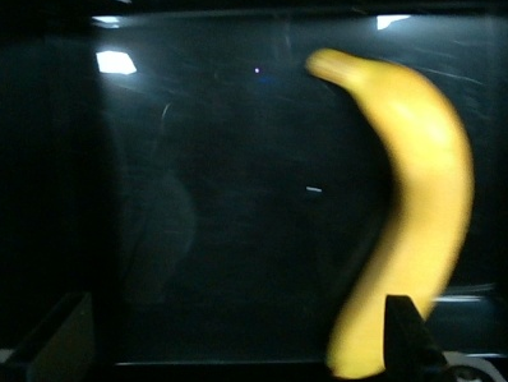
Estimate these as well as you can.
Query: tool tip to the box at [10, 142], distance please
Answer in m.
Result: 0.16 metres
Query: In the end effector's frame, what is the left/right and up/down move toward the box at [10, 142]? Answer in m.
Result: 0.12 metres left, 0.05 metres up
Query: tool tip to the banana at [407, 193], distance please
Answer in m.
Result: 0.13 metres
